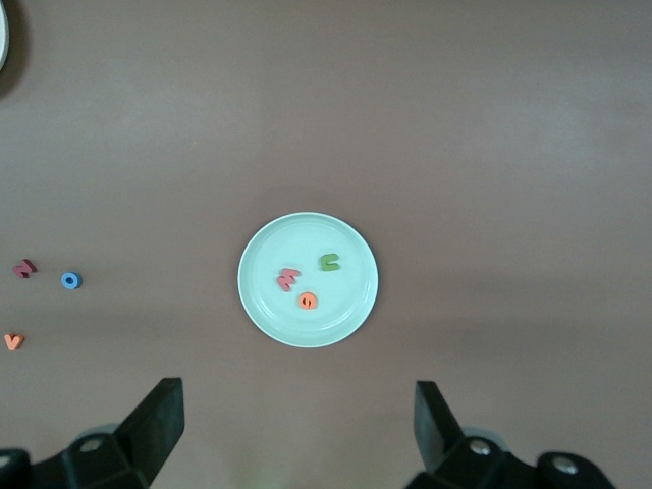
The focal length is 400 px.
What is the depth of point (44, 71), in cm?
53.7
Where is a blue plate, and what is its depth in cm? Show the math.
Pixel: (307, 259)
Endpoints: (238, 280), (377, 280)
Apparent size = 377 - 238 = 139 px
Physical size ≈ 19.8 cm
Depth = focal length · physical size / apparent size = 400 · 19.8 / 139 = 57.0 cm
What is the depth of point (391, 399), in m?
0.615
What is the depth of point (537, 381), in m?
0.607
